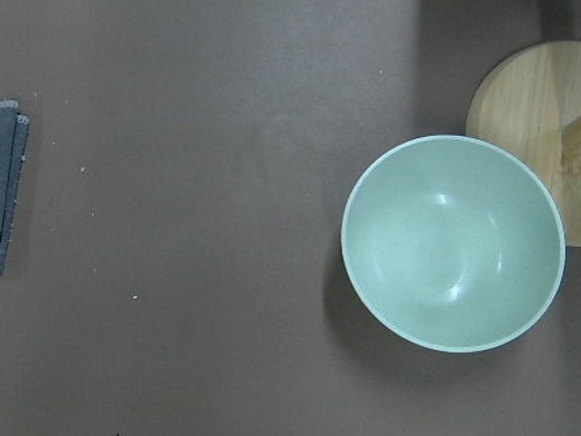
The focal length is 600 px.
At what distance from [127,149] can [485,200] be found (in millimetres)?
252

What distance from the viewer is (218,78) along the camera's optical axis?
45.2 centimetres

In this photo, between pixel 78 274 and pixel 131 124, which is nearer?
pixel 78 274

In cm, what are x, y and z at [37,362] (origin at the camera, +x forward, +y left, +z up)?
(39.9, 17.3, -9.9)

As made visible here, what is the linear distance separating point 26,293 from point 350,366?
0.754 ft

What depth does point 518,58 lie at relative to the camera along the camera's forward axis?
1.487 ft

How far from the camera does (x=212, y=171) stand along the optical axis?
43.6 centimetres

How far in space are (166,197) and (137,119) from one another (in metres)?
0.064

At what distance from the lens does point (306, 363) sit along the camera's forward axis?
1.340ft

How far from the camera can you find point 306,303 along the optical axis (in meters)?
0.418

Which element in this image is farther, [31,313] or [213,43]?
[213,43]

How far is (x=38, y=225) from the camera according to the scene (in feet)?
1.379

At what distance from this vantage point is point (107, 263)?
16.41 inches

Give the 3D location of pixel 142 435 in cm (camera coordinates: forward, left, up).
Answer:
(39.2, 9.8, -14.5)

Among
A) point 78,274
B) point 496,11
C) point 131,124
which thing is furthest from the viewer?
point 496,11

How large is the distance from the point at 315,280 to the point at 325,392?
0.076 m

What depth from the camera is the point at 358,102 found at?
453 mm

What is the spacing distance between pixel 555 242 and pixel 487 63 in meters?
0.155

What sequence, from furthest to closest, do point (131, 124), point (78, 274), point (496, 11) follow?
point (496, 11)
point (131, 124)
point (78, 274)

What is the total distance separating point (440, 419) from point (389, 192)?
15.4 cm

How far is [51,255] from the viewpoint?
41.6cm

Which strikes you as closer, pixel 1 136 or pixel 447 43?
pixel 1 136

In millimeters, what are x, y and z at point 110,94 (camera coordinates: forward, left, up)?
(445, 135, 92)
